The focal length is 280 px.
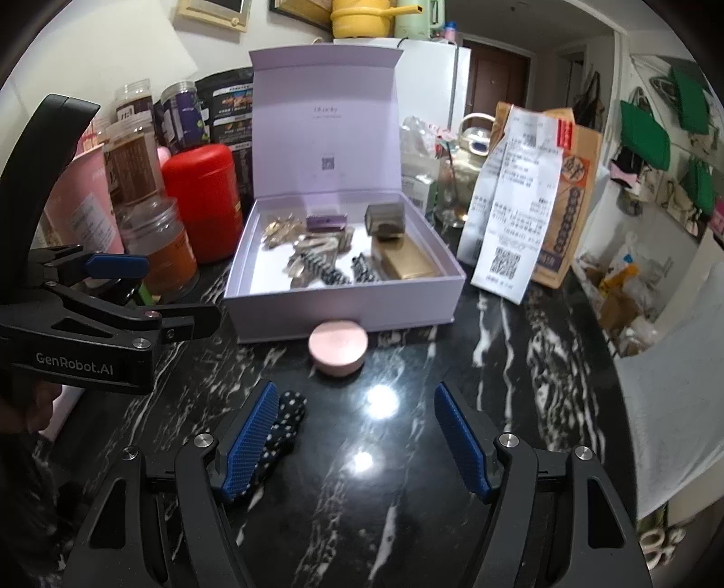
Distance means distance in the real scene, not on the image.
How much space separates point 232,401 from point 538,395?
27.9 cm

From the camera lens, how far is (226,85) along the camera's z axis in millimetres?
290

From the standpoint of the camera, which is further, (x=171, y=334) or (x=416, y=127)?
(x=416, y=127)

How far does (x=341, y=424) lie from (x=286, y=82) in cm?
45.2

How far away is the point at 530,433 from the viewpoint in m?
0.190

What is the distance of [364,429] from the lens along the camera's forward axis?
200 mm

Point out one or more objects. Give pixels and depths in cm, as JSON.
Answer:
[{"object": "lilac box", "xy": [345, 307], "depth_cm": 24.6}, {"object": "desk", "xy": [521, 385], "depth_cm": 22.7}, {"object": "round pink compact", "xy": [338, 346], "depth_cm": 23.1}]

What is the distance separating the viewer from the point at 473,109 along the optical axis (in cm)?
268.0

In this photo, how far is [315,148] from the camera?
0.354 meters

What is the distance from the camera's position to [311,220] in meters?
0.325

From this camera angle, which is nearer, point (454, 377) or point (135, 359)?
point (135, 359)

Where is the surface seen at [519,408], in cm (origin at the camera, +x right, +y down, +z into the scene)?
(14.7, 9.0, 21.0)

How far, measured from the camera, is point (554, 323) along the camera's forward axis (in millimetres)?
288

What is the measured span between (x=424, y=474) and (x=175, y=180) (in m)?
0.389

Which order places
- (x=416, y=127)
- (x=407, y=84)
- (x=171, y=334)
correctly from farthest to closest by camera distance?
1. (x=407, y=84)
2. (x=416, y=127)
3. (x=171, y=334)

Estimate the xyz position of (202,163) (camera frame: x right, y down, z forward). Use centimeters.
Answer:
(-18.1, -17.1, 25.8)

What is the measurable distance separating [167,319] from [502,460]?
5.65 inches

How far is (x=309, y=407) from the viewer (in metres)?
0.212
